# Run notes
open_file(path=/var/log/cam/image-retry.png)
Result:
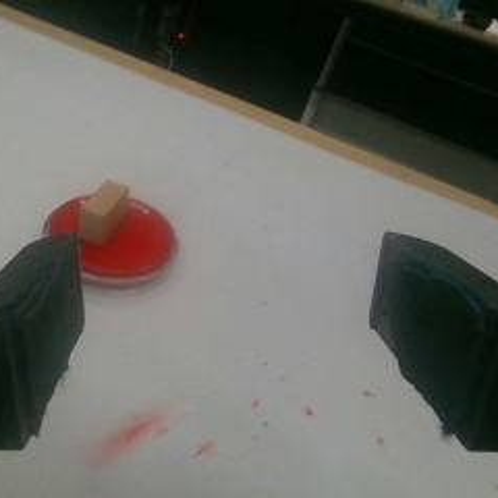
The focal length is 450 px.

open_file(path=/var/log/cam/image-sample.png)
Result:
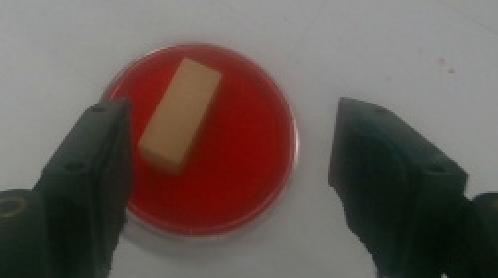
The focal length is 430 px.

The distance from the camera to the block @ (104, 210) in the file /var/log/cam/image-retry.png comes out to 24.5 centimeters.
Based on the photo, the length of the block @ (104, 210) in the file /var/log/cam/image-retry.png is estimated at 4.0 centimeters.
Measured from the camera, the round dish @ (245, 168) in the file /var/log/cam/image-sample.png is 16.1 centimeters away.
